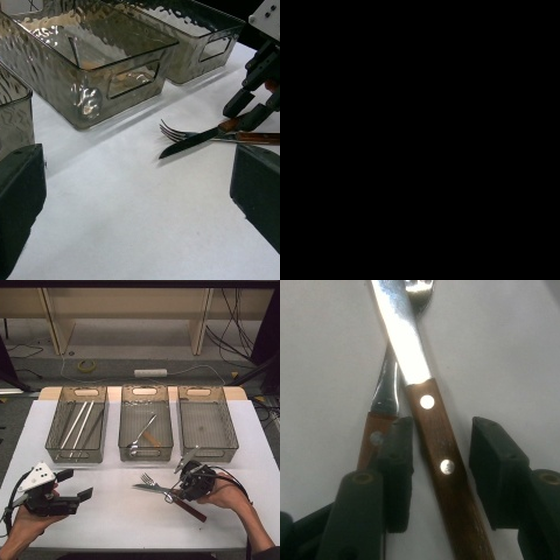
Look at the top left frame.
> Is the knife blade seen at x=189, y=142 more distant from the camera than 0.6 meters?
nope
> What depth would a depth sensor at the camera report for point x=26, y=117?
0.195 meters
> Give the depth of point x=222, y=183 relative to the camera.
0.267 meters
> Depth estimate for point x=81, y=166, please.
0.244 meters
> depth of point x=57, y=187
0.222 meters
